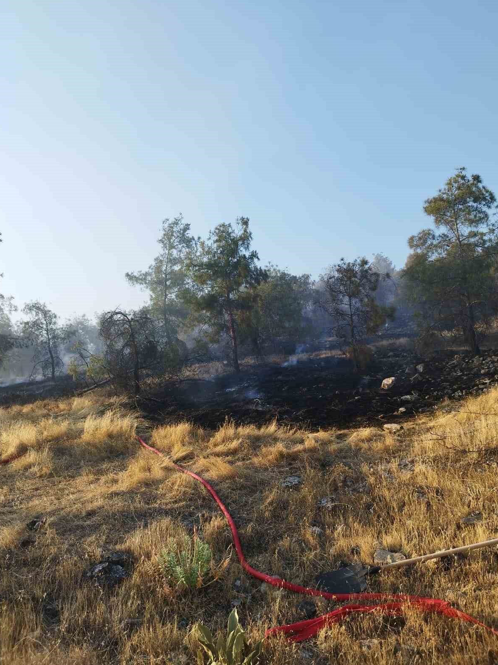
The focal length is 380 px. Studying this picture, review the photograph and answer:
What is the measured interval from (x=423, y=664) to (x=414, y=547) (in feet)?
4.13

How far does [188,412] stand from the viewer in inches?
477

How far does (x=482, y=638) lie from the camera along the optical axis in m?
2.22

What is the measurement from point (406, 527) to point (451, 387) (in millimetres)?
8599

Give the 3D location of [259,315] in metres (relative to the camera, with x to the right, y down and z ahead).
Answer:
(0.65, -1.07, 24.52)

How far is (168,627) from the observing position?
2.50 metres

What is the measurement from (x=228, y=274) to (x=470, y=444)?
1753 cm

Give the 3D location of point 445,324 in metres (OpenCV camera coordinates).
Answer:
(9.22, -0.39, 17.97)

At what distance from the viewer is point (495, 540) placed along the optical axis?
2.92 metres

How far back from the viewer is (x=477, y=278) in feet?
51.2

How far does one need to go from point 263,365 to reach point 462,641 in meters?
21.0

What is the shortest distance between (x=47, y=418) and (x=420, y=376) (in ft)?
41.2

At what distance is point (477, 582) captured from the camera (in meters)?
2.77

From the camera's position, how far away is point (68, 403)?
566 inches

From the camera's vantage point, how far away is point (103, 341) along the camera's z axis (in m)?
15.1

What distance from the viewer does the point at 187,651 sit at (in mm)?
2376

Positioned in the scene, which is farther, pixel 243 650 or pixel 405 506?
pixel 405 506

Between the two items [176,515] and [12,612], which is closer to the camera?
[12,612]

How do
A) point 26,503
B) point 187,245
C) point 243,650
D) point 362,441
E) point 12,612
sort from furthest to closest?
point 187,245 → point 362,441 → point 26,503 → point 12,612 → point 243,650

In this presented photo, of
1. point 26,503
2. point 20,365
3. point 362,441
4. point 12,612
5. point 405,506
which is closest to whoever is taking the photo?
point 12,612

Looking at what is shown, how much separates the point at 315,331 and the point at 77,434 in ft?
94.1

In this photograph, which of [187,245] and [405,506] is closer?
[405,506]

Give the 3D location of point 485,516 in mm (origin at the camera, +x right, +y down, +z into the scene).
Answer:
(2190, 1705, 3551)
